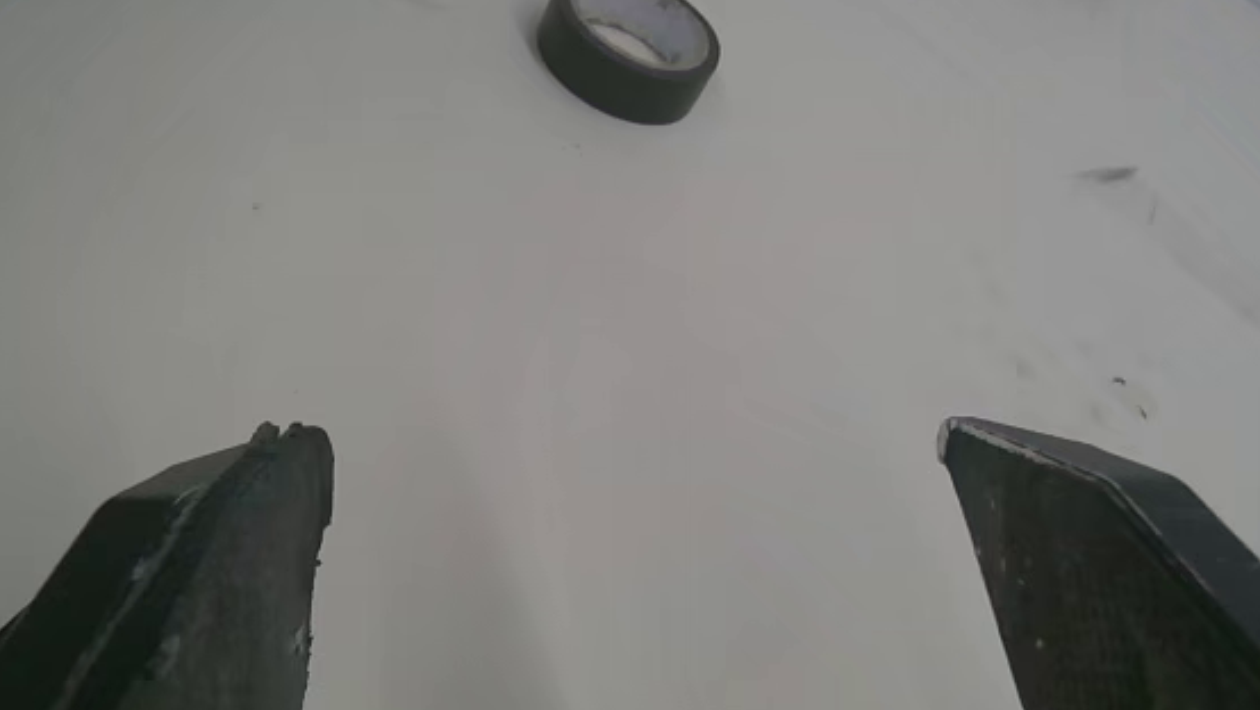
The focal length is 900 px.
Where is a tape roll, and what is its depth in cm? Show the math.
Position in the image: (622, 39)
Edge pixels: (549, 6), (705, 84)
Size in the image = √((705 − 549)² + (84 − 6)²) = 174 px
True size ≈ 4.8 cm
Depth = focal length × true size ÷ size in the image = 900 × 4.8 ÷ 174 = 24.8 cm
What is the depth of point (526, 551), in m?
0.158
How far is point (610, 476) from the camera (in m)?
0.173
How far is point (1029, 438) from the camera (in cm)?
8.8
